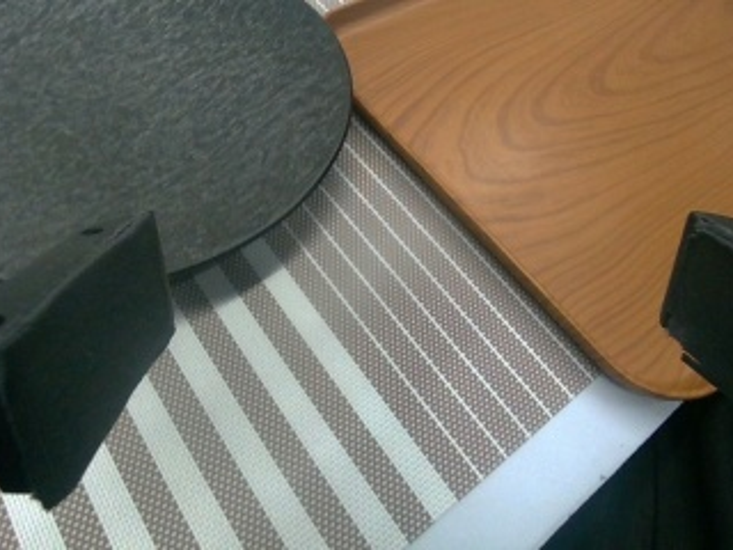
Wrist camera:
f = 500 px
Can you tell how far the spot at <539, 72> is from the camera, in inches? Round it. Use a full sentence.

Measured from the camera, the spot at <539, 72> is 11 in away.

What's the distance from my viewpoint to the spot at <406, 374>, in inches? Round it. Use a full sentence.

Seen from the camera, the spot at <406, 374> lies at a depth of 8 in.

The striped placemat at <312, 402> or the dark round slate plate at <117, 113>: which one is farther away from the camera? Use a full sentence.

Of the two, the striped placemat at <312, 402> and the dark round slate plate at <117, 113>, the farther is the dark round slate plate.

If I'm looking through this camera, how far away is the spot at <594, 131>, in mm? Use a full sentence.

The estimated depth of the spot at <594, 131> from the camera is 258 mm.

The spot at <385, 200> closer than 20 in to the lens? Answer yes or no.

yes

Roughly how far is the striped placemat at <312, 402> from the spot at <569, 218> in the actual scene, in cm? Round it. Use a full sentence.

In the real scene, the striped placemat at <312, 402> and the spot at <569, 218> are separated by 15 cm, point to point.

